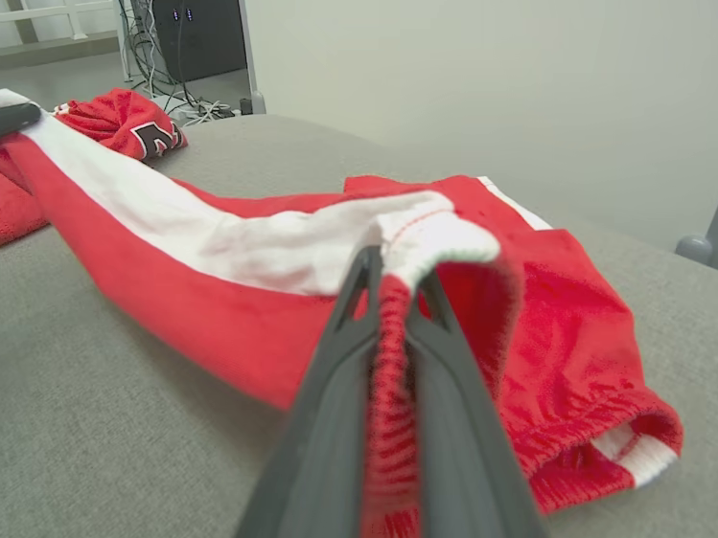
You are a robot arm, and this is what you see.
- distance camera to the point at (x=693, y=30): 464 mm.
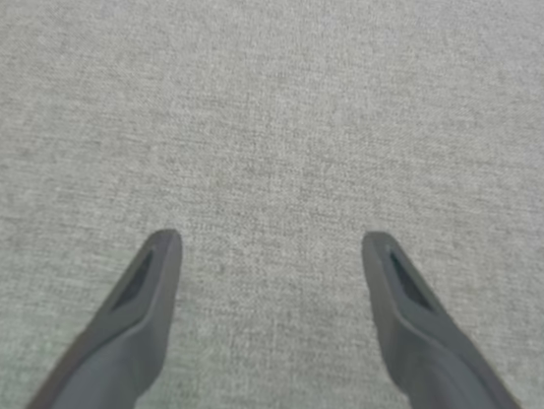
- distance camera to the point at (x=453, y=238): 139 mm.
